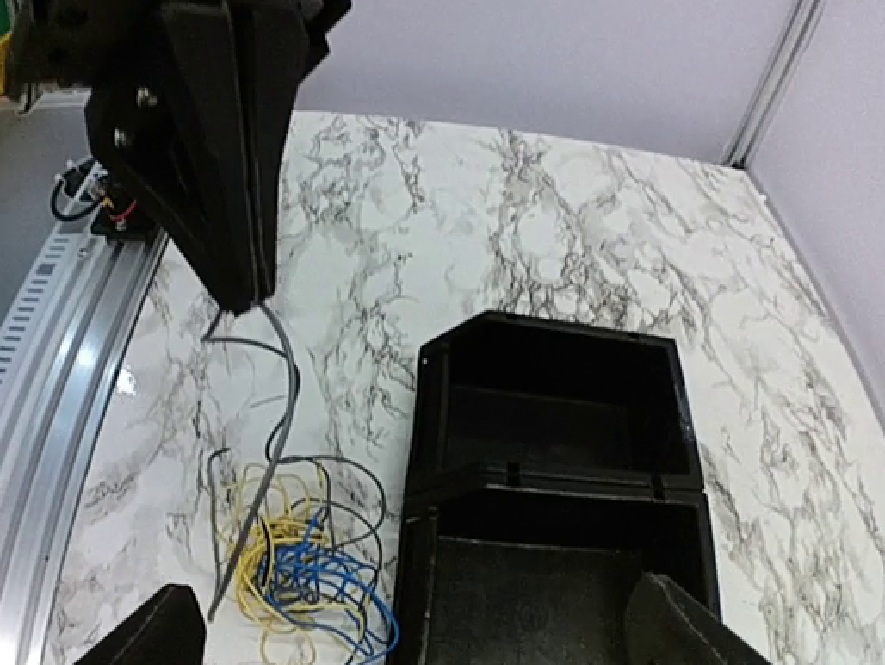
Prompt: Lateral offset, tool tip to the black tray near column 520, row 397 in centimetres? Round it.
Response: right 8

Prompt: How far is it, along the gripper's heading, from the fingertips to the black tray near column 520, row 397 in centimetres? Round it.
Response: 31

